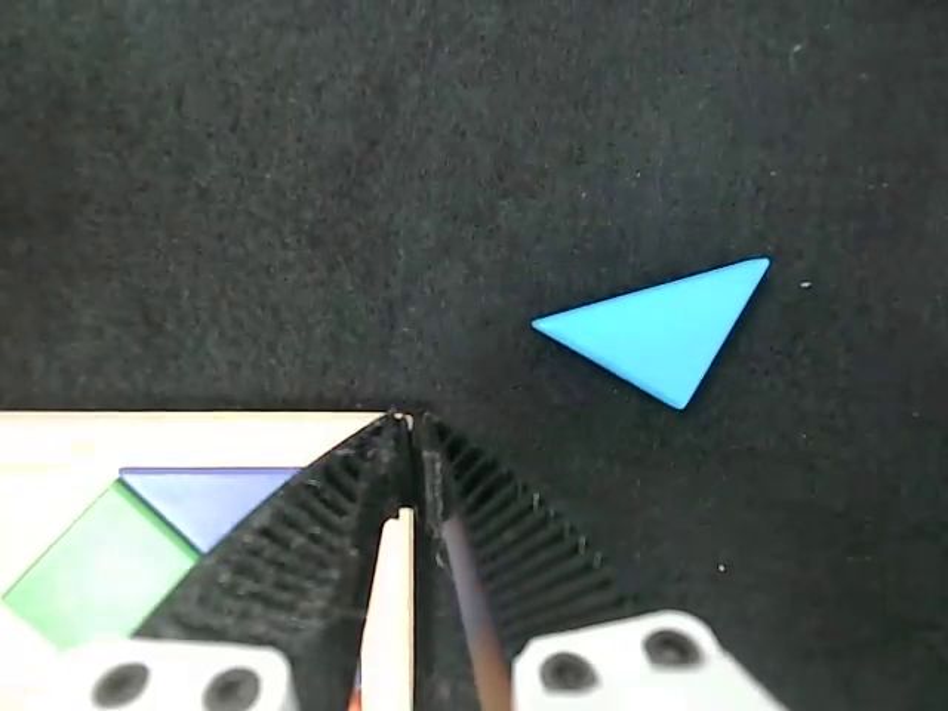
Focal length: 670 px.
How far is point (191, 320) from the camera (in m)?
0.143
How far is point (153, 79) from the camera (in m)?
0.138
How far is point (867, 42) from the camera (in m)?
0.133
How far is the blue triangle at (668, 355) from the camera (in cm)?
13.8
